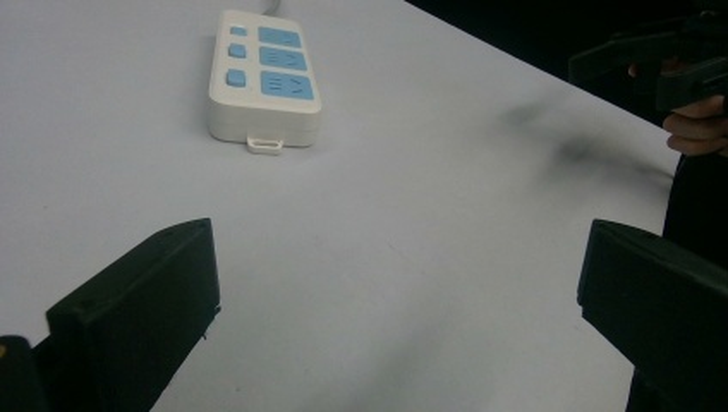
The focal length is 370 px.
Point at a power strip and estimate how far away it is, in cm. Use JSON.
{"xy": [263, 115], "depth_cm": 23.2}
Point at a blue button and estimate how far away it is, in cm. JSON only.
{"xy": [236, 74], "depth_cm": 24.4}
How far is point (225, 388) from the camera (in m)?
0.139
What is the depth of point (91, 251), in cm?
16.5
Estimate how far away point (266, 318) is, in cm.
16.4
